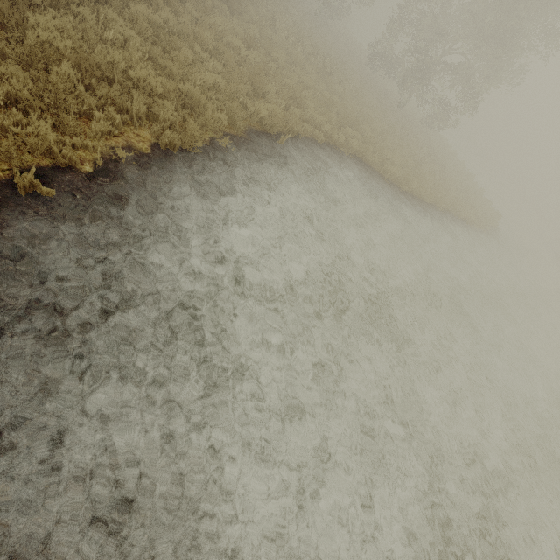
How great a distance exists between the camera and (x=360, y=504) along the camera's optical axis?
15.0 ft

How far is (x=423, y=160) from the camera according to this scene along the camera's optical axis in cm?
1909

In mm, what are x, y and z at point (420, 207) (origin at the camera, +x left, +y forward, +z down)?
(-7410, 14773, -3809)

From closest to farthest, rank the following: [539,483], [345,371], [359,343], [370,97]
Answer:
[345,371]
[359,343]
[539,483]
[370,97]

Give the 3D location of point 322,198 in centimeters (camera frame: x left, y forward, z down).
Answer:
(-142, 938, -274)

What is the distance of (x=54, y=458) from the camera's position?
2930mm

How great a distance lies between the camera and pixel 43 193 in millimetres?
4168

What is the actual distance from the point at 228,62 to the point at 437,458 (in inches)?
507

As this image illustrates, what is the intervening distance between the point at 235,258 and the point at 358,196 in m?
7.23

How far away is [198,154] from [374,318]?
6.14 metres

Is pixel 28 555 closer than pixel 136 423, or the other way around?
pixel 28 555

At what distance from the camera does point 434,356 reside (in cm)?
815

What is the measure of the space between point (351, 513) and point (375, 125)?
18500 millimetres

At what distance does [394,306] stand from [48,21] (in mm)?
10326

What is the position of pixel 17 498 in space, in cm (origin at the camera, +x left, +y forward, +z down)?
(248, 265, 207)

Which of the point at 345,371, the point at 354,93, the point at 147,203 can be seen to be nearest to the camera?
the point at 147,203

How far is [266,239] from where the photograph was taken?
6.69 m

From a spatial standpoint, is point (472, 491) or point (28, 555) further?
point (472, 491)

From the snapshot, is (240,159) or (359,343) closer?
(359,343)

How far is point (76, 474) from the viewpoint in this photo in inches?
116

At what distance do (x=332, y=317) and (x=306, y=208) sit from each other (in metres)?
3.59

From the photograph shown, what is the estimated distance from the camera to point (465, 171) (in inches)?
1128

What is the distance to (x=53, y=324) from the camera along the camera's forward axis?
138 inches
